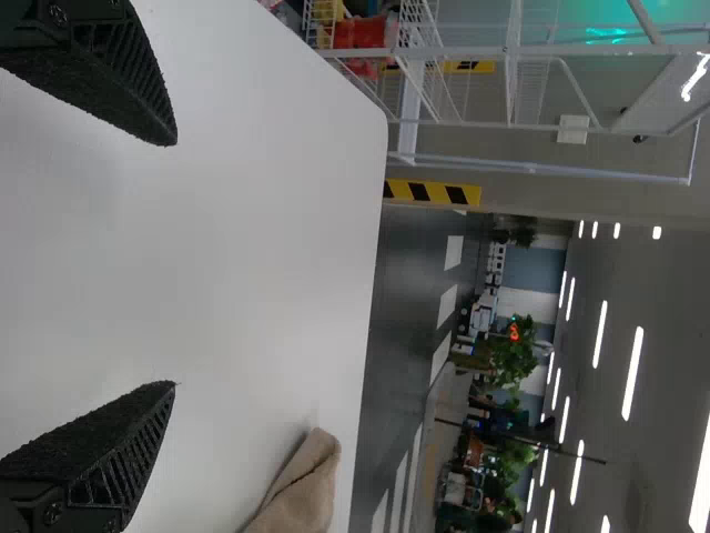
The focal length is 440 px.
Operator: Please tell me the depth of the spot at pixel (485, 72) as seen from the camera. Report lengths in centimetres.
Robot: 205.5
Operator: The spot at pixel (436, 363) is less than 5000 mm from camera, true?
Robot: No.
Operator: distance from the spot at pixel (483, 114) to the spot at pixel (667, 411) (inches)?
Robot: 163.8
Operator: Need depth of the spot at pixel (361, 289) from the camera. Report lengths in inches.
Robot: 23.4
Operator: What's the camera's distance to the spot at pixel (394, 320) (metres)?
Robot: 4.260
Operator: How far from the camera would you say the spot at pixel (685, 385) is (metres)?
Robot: 4.132
